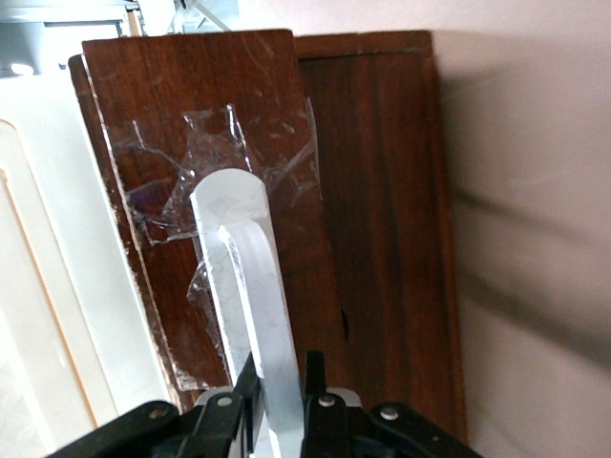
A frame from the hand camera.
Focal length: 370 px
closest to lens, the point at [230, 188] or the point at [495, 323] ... the point at [230, 188]
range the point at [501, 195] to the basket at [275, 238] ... no basket in view
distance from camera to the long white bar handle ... 4.8 inches
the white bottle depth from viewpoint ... not visible
